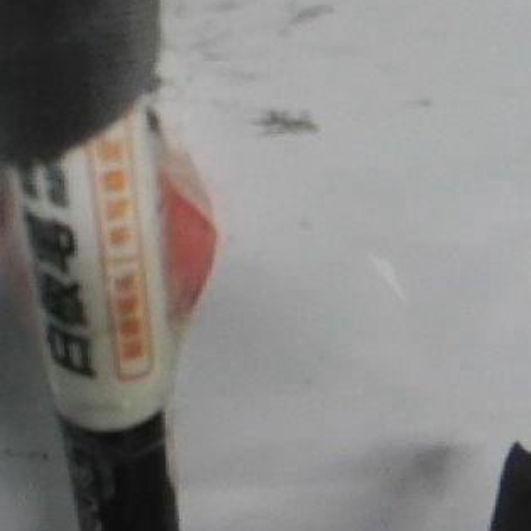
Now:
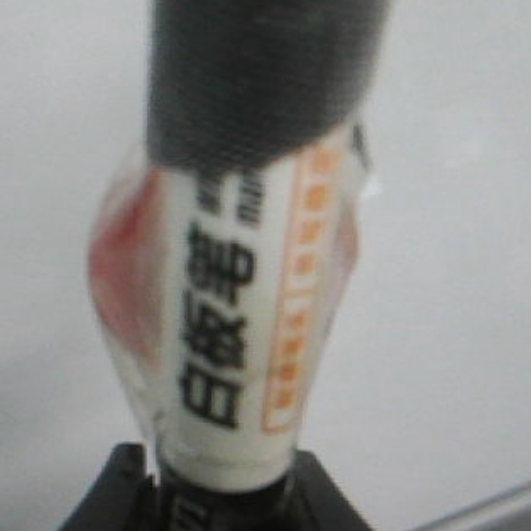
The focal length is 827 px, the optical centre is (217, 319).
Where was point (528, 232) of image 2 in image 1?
out of view
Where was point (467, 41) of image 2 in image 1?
out of view
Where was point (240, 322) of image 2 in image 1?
moved
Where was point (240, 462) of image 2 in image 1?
moved
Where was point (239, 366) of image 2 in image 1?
moved
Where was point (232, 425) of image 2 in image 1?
moved
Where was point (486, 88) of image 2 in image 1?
out of view
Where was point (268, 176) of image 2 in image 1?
moved
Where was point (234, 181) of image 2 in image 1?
moved
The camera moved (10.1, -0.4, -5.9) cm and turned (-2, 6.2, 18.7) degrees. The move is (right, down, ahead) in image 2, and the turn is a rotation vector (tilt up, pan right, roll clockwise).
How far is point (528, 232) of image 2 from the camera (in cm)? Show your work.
In image 1: out of view, so can't triangulate
Depth by eye ≈ 24.3 cm
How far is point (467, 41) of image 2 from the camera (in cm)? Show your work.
In image 1: out of view, so can't triangulate
Depth by eye ≈ 19.9 cm
